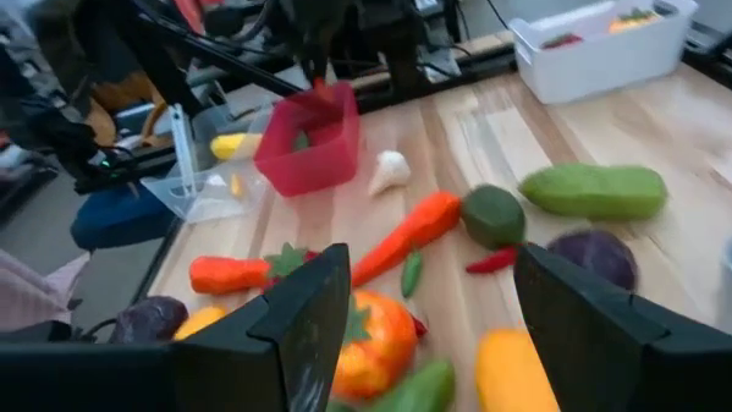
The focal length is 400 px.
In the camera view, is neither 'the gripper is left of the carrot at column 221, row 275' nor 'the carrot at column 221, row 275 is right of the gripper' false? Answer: no
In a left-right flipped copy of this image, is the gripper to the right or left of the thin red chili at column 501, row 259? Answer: right
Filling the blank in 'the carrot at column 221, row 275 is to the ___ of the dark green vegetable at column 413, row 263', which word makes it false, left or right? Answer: right
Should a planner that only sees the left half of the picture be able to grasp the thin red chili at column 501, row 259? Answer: no
